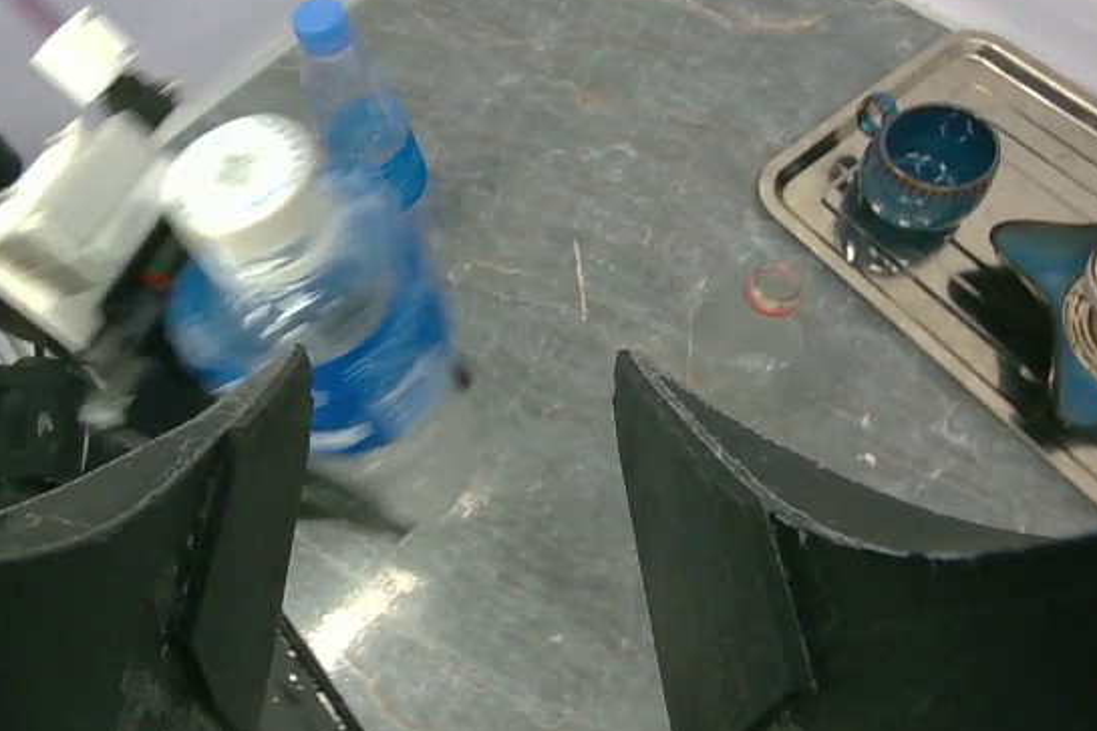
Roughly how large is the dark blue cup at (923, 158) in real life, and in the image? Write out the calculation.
Physical size ≈ 9.0 cm
Endpoints: (911, 228), (934, 103)
Apparent size = √((934 - 911)² + (228 - 103)²) = 127 px
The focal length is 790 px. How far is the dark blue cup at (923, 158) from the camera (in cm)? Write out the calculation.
Distance from the camera = focal length · physical size / apparent size = 790 · 9.0 / 127 = 56.0 cm
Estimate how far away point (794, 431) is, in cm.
52.6
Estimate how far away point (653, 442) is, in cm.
12.0
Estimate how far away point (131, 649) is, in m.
0.071
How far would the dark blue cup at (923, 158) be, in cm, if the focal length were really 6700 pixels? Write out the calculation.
Distance from the camera = focal length · physical size / apparent size = 6700 · 9.0 / 127 = 474.8 cm
